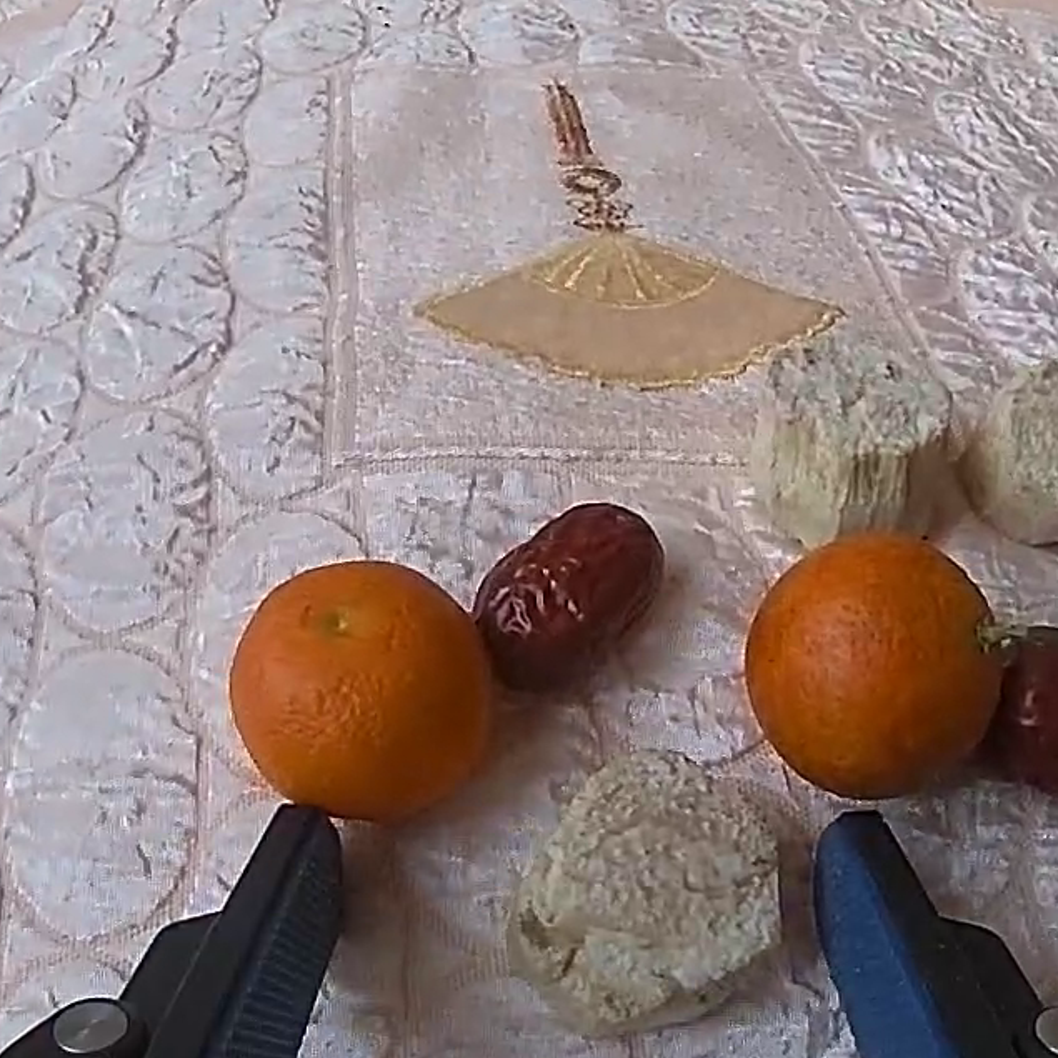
### How wide does the hand have to open to take the rough beige chunk @ column 648, row 895, in metres?
0.032 meters.

